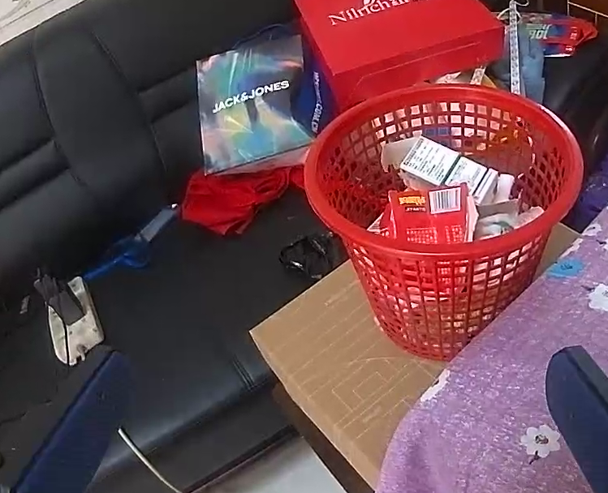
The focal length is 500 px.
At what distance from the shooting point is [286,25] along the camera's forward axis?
41.60 inches

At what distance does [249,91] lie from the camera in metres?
0.957

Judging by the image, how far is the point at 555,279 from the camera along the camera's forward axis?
0.290m

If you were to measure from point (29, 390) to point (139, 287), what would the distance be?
29.4cm

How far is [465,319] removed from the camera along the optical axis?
364 millimetres

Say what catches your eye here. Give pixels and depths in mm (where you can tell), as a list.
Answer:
- red mesh basket [446, 235]
- black sofa [19, 170]: 941 mm
- cardboard sheet [336, 357]: 468 mm
- red gift bag [401, 32]: 865 mm
- shiny shopping bag [255, 105]: 943 mm

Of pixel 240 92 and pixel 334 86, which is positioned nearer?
pixel 334 86

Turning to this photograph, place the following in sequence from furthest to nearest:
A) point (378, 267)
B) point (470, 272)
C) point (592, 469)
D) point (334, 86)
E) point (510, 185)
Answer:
point (334, 86) > point (510, 185) > point (378, 267) > point (470, 272) > point (592, 469)

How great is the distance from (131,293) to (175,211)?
21.9cm

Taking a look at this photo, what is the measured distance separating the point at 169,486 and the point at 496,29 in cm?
99.6

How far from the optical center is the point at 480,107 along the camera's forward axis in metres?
0.410

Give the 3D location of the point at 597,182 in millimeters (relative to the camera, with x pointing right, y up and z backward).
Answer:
(662, 135, -983)

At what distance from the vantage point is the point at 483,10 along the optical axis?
855mm

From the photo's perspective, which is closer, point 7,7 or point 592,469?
point 592,469

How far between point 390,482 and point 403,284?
14.2 centimetres

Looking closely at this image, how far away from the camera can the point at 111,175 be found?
39.29 inches

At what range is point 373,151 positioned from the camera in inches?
16.68

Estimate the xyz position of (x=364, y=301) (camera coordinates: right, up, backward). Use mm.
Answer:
(61, -56, -504)
